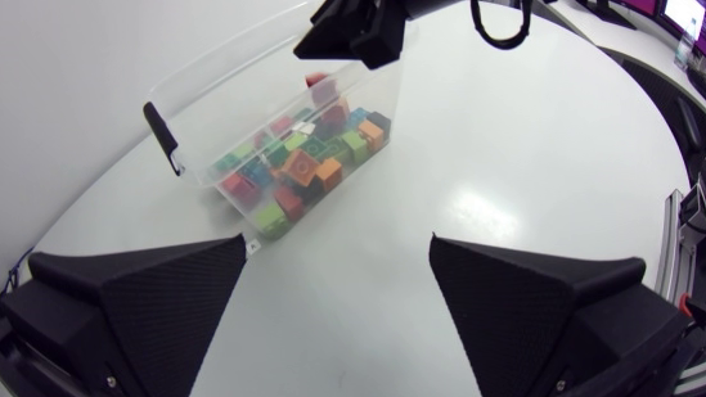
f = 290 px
**What's the range from the camera to point <149, 163> in millimetres?**
roughly 439 mm

**What's the range from the camera to point <161, 167> in millimetres?**
roughly 429 mm

**What's the range from the camera to point <486, 239> in millimetres?**
roughly 322 mm

**What's the range from the camera to point <187, 220> in millimetres?**
roughly 369 mm

